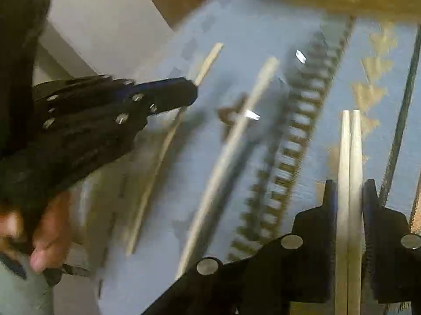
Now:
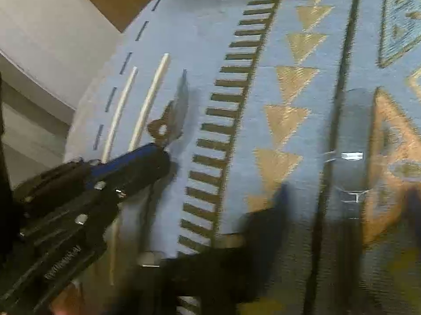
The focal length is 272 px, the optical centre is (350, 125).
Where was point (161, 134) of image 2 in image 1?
[231, 120]
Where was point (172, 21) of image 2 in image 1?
[244, 21]
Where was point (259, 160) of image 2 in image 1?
[332, 156]
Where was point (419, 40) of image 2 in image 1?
out of view
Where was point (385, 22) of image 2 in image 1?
out of view
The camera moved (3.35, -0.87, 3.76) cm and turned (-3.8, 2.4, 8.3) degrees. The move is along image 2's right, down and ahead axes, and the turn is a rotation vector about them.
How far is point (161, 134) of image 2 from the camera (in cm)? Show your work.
In image 1: (231, 120)
Lens distortion: too large to triangulate
Depth by eye: about 16.3 cm
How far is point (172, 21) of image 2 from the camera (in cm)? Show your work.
In image 1: (244, 21)
Lens distortion: too large to triangulate
Depth by eye: about 20.9 cm
